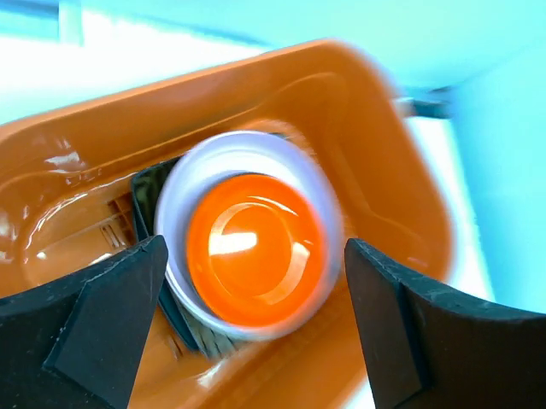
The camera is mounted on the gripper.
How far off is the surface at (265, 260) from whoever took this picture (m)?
0.349 m
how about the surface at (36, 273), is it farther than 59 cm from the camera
No
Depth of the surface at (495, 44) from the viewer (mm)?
607 mm
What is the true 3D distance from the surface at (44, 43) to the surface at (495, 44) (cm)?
70.6 cm
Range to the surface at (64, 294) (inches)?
3.2 in
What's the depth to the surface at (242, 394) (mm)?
313 mm
